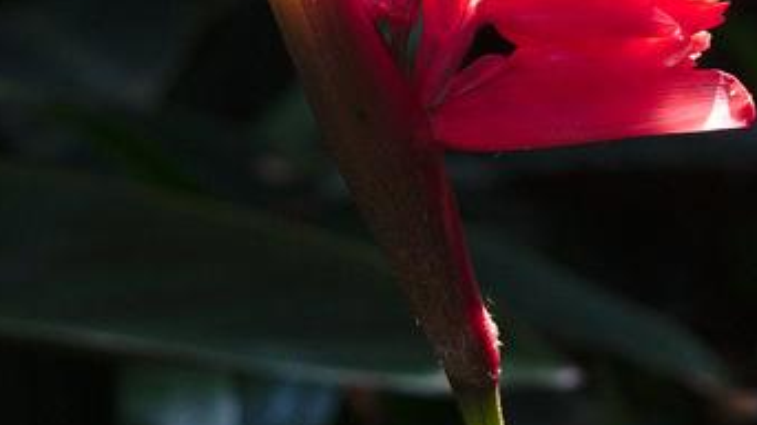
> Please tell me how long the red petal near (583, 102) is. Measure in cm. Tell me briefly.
I make the red petal near (583, 102) about 4.4 cm.
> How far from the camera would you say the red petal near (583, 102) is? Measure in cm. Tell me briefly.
Roughly 56.1 cm from the viewpoint.
